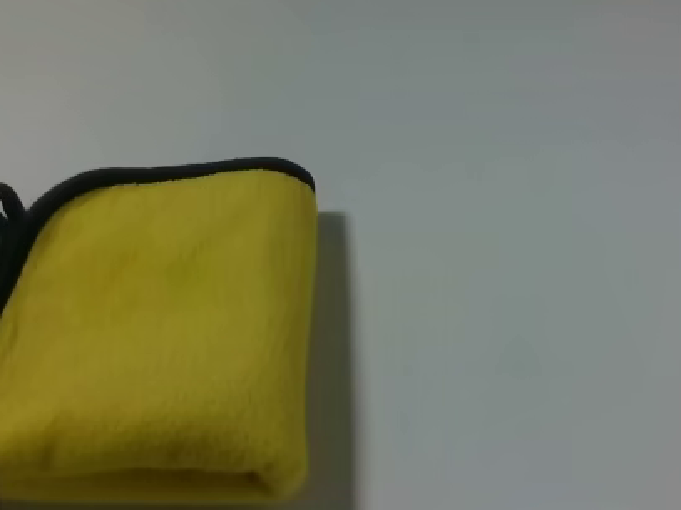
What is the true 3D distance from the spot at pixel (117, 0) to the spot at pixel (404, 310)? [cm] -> As the crow flies, the spot at pixel (117, 0) to the spot at pixel (404, 310) is 28.1 cm.
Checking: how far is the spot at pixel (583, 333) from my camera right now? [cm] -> The camera sees the spot at pixel (583, 333) at a depth of 43.5 cm.
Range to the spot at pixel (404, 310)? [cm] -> Measured from the camera, the spot at pixel (404, 310) is 44.9 cm away.
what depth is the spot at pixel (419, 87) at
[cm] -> The z-distance from the camera to the spot at pixel (419, 87) is 53.8 cm.
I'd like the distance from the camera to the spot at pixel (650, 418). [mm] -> From the viewpoint of this photo, the spot at pixel (650, 418) is 408 mm away.
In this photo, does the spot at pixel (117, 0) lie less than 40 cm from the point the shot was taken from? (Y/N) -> N
